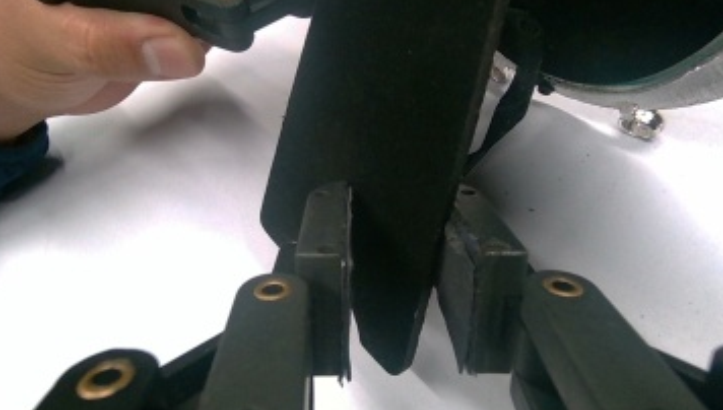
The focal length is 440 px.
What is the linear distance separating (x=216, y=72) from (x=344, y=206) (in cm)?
18.3

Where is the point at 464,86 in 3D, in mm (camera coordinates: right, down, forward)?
(19, -22, 81)

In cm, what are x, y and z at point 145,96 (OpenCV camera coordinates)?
(-12.3, -6.2, 24.5)

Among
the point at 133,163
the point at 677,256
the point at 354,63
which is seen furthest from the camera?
the point at 133,163

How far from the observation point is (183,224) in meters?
0.18

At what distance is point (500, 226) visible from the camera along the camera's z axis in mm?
78

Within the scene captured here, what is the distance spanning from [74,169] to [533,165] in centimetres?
21.9

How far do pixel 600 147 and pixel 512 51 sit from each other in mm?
48

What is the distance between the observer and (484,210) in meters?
0.09

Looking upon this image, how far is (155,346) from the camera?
0.500 ft

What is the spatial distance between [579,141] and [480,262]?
105 millimetres

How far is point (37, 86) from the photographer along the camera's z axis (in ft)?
0.52

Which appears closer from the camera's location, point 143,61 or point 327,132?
point 327,132

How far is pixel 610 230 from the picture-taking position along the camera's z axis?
13.3 centimetres

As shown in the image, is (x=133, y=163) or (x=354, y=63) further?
(x=133, y=163)

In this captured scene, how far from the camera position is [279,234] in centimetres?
14.1

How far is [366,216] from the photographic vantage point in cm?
9.8

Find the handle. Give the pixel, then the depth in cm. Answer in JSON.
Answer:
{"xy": [392, 130], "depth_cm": 9.2}
